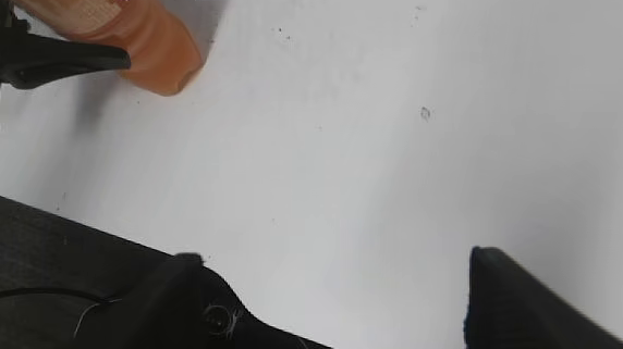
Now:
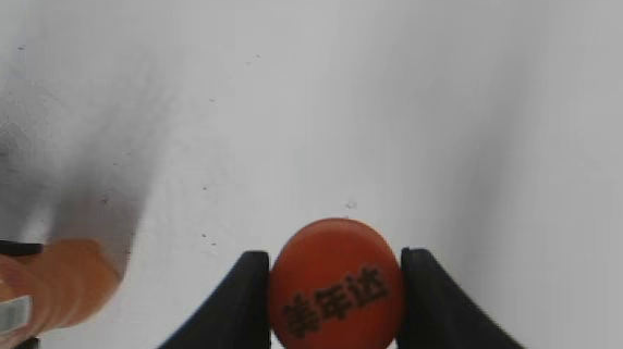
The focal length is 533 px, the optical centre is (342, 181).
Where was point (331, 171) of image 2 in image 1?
out of view
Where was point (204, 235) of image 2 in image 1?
[279, 28]
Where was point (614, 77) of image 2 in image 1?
out of view
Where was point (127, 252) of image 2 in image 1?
[209, 41]
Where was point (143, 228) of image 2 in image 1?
[225, 20]
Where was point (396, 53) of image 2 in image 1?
out of view
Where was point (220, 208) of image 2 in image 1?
[296, 4]
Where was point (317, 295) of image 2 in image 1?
out of view
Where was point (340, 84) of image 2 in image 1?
out of view
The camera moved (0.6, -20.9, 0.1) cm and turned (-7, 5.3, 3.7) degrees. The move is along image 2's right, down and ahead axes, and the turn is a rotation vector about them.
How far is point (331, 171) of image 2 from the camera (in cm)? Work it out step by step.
Match in image 1: out of view, so can't triangulate
Depth by eye ≈ 40.3 cm
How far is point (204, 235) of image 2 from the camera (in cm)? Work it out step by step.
Match in image 1: (279, 28)
Lens distortion: small
Without the rotation = (279, 28) rotated by (7, -5.3, -3.7) degrees = (212, -42)
Parallax in y = -42 - 235 = -277 px
Pixels from centre = -42 - 181 = -223 px
Depth = (focal length · move down - pixels from centre · move ahead) / parallax = (533 · (-20.9) - (-223) · 0.1) / (-277) = (-11139.7 - (-22.3)) / (-277) = -11117.4 / (-277) = 40.1 cm
